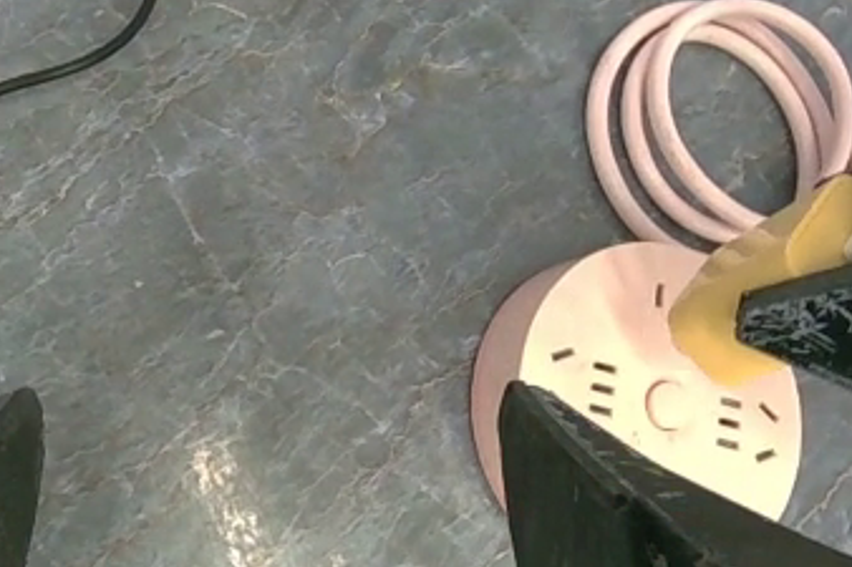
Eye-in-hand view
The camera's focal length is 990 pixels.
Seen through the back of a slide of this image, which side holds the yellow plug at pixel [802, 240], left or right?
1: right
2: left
2: left

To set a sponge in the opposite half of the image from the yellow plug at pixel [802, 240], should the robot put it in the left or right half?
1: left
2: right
1: left

